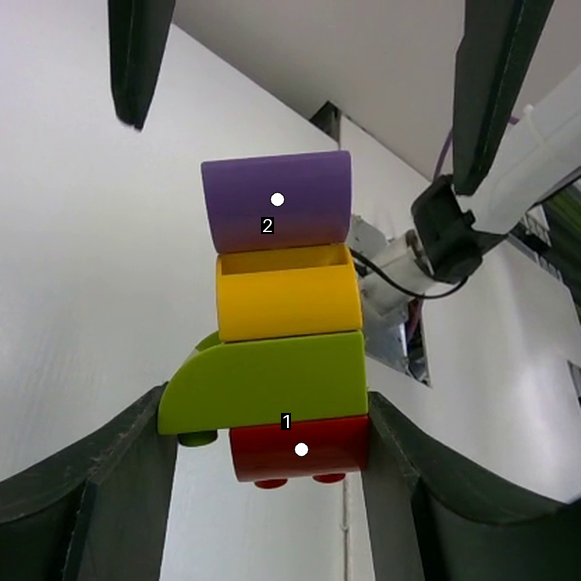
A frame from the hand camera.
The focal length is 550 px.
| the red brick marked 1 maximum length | 31 millimeters. |
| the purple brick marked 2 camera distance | 119 millimeters. |
